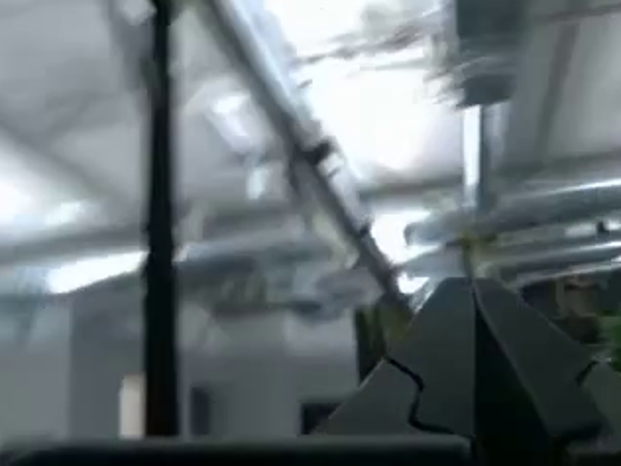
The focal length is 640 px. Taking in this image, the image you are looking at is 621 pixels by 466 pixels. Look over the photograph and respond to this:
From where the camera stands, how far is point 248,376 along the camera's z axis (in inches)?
170.34

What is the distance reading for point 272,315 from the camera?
4432mm

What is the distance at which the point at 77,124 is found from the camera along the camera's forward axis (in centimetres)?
294.1

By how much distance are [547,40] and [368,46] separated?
0.76 m

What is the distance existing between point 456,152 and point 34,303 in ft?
9.70

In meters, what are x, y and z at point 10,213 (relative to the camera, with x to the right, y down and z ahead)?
(-1.500, -0.108, 3.537)

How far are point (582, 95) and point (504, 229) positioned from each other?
1.33m

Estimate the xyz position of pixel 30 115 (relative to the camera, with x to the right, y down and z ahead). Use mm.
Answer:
(-1155, -501, 2876)

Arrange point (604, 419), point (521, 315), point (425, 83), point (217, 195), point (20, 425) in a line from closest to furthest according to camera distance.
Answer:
point (604, 419) < point (521, 315) < point (425, 83) < point (217, 195) < point (20, 425)

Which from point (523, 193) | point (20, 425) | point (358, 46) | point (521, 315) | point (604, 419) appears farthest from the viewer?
point (20, 425)

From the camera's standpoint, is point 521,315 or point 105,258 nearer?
point 521,315

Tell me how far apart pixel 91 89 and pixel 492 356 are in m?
2.87

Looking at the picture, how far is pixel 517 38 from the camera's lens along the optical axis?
2519 millimetres

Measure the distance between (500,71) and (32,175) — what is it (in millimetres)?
2251

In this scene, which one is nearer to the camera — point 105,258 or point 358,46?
point 358,46

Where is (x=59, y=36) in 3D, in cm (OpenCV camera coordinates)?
(-90.4, -72.5, 247.7)

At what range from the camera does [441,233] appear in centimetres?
400.3

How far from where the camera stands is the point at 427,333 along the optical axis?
0.268 feet

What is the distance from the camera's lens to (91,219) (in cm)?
364.2

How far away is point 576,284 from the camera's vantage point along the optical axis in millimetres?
4018

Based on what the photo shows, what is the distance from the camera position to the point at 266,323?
14.504 ft

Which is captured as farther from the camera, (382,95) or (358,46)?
(382,95)

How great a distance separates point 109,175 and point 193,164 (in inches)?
18.10
